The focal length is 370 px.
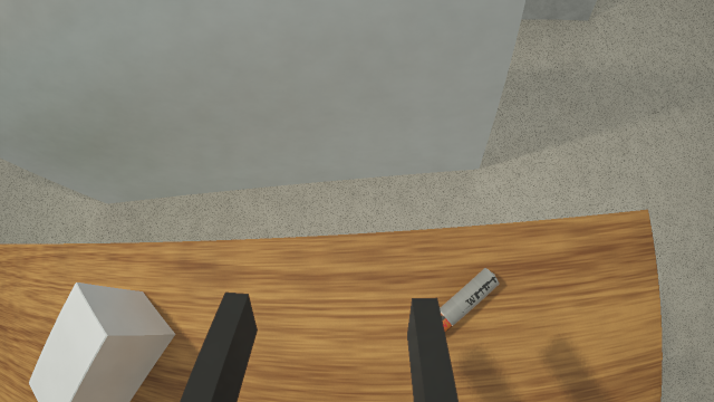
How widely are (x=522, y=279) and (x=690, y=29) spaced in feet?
6.139

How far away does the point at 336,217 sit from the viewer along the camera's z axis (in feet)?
3.766

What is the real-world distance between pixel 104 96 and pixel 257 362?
692 millimetres

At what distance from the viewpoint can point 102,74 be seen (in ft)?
1.827

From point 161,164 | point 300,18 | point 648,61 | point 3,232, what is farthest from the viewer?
point 3,232

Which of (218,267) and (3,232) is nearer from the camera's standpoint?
(218,267)

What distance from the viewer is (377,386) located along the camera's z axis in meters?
0.219

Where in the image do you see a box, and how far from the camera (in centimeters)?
(100,346), 18.4 centimeters

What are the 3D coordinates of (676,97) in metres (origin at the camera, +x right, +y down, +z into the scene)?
(1.253, -0.404, 1.013)

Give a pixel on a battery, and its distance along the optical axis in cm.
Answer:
(468, 297), 21.2 cm

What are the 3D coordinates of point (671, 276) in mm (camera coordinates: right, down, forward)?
(1022, 245, 869)

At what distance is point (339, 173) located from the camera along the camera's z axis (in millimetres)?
1123

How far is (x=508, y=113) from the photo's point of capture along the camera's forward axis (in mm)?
1132

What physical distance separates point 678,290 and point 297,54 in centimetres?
130.1

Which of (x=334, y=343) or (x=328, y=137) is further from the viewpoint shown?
(x=328, y=137)

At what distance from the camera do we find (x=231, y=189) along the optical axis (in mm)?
1238

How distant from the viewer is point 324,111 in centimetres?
76.2

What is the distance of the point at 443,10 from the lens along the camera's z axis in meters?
0.479

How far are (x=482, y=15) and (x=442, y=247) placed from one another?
41.7 cm
